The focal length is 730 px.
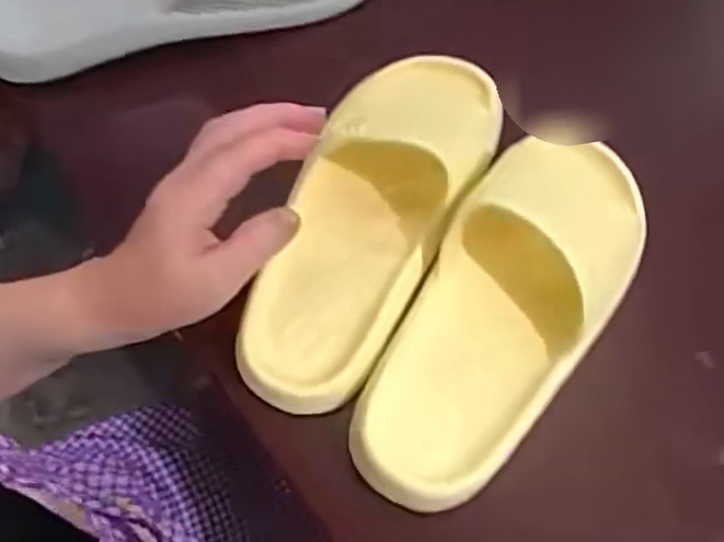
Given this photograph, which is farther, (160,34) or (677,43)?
(677,43)

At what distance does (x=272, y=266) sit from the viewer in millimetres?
434

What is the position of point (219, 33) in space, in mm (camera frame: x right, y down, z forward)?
(-100, -168, 518)

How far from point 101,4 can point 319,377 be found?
32.0 centimetres

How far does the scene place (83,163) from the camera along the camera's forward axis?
2.824ft

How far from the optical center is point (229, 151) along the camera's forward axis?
13.82 inches

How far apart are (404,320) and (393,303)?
0.01m

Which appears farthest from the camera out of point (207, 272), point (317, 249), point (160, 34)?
point (160, 34)

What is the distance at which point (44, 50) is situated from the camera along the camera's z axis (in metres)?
0.50

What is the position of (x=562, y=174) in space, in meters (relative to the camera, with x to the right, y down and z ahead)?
(0.119, -0.057, 0.432)

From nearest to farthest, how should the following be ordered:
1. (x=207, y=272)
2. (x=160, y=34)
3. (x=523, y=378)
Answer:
1. (x=207, y=272)
2. (x=523, y=378)
3. (x=160, y=34)

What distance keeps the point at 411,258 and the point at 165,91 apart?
8.38 inches

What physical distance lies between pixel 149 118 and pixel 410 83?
191mm

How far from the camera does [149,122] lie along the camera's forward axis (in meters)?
0.53

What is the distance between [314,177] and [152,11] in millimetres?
170

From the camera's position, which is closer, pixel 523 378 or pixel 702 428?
pixel 523 378

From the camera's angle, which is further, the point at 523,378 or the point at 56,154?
the point at 56,154

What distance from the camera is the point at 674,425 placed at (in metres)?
0.52

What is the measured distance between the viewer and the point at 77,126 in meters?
0.57

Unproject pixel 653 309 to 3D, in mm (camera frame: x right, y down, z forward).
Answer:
(202, 27, 503)

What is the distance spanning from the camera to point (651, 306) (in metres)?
0.50

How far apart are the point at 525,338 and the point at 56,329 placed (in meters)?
0.25

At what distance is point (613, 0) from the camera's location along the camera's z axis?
71.8 cm
